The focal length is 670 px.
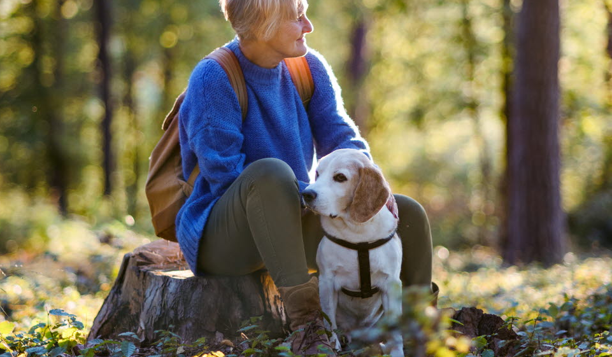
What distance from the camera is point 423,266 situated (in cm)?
375

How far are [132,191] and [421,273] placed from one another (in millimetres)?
14432

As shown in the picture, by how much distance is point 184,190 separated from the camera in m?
3.86

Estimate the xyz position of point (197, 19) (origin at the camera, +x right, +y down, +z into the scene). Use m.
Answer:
(-3.06, -4.47, 18.74)

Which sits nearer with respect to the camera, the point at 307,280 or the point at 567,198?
the point at 307,280

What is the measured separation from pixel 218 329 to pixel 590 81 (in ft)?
40.1

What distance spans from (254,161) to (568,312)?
2.67m

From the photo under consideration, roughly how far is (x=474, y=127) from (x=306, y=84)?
1193cm

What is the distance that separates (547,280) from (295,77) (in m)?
4.44

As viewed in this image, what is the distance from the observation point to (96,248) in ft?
27.4

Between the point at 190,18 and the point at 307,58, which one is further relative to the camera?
the point at 190,18

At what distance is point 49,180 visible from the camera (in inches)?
816

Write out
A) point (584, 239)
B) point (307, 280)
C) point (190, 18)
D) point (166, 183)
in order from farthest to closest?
point (190, 18), point (584, 239), point (166, 183), point (307, 280)

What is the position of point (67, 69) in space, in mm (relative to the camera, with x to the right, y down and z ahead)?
(-7140, -3283, 19951)

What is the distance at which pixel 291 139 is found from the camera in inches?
151

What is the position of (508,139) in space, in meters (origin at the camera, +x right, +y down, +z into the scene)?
(3.47, -0.68, 11.66)

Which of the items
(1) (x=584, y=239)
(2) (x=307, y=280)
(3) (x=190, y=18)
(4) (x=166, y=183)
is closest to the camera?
(2) (x=307, y=280)

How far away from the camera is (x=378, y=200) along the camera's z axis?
3.39m

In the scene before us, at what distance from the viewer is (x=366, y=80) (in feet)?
65.8

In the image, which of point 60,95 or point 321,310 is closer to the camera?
point 321,310

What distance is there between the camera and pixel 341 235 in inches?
137

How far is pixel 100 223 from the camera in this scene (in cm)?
1265

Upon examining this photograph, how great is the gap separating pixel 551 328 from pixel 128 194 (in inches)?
517
